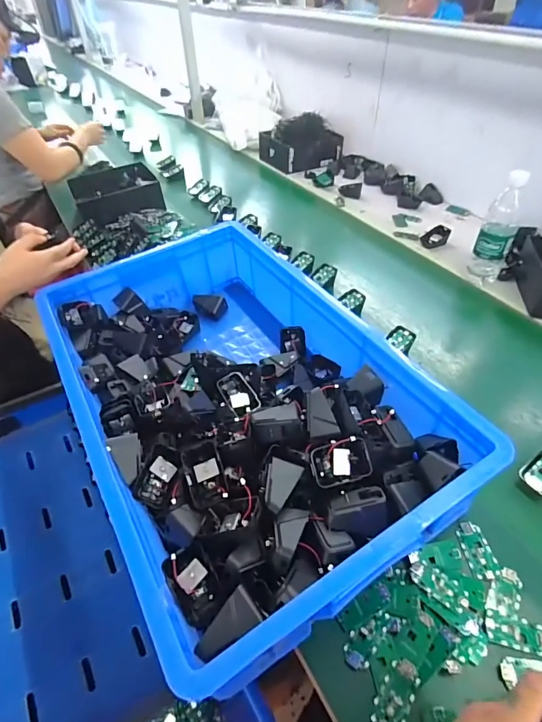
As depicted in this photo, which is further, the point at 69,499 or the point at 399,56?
the point at 399,56

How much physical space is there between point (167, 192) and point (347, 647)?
4.392 feet

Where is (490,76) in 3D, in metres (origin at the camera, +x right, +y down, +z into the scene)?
(0.586, -0.760, 1.074)

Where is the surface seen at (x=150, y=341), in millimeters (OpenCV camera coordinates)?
(-221, -36, 739)

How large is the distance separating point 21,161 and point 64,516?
1.122 meters

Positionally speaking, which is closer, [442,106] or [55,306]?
[55,306]

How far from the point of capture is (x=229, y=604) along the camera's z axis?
0.376m

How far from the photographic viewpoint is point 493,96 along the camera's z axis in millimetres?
1090

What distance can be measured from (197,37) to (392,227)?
4.325ft

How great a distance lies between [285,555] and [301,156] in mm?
1381

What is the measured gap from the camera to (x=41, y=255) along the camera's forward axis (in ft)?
2.317

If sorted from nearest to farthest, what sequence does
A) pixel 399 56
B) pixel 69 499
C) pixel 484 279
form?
pixel 69 499
pixel 484 279
pixel 399 56

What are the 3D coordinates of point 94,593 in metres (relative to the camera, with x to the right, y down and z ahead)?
(-0.289, 0.381, 0.658)

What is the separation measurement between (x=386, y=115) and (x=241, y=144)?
0.535m

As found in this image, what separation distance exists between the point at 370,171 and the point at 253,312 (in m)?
0.826

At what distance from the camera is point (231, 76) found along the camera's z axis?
1.758 meters

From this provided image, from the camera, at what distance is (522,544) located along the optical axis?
496mm

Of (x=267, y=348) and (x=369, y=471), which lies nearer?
(x=369, y=471)

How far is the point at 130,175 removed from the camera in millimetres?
1229

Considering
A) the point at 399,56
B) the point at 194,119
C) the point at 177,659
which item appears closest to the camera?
the point at 177,659

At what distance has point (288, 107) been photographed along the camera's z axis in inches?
65.91

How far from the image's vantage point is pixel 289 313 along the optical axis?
74.0 centimetres

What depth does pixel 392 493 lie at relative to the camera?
1.455ft
